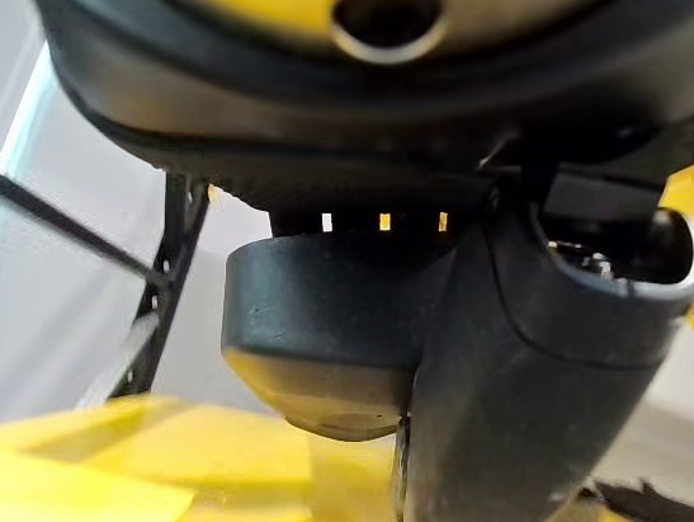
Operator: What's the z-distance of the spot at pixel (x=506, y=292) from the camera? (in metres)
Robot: Maybe 0.061 m.
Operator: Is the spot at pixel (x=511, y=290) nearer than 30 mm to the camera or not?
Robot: No
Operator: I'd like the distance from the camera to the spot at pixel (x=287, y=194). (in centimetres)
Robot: Its depth is about 8.7 cm.
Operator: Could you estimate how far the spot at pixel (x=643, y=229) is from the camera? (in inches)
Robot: 2.3 in from the camera.
